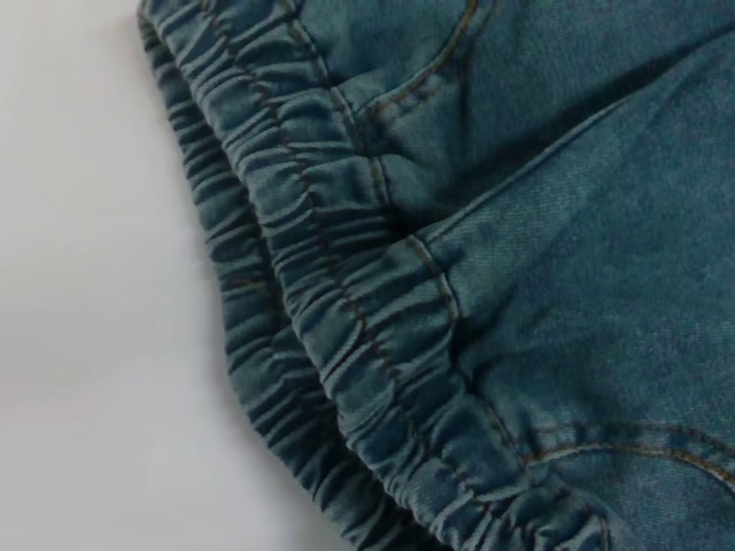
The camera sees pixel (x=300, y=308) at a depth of 21.1 cm.
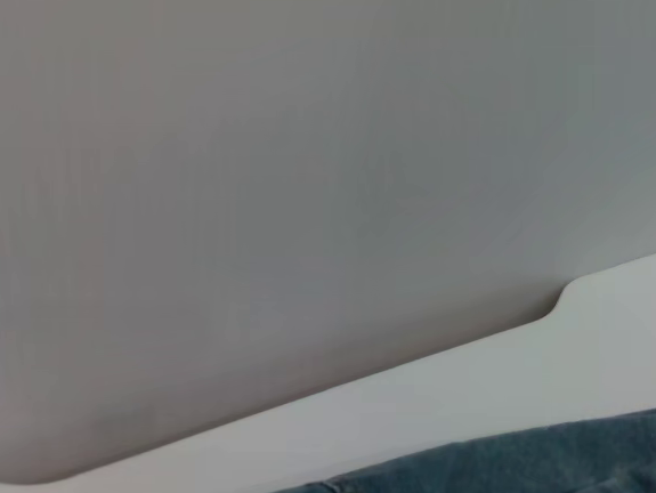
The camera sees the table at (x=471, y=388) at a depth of 39.9 cm.
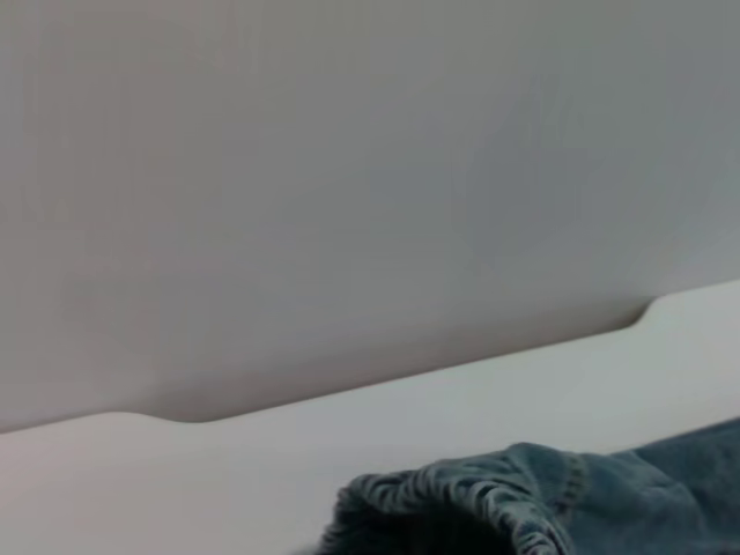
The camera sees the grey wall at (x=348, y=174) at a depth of 36.1 cm.
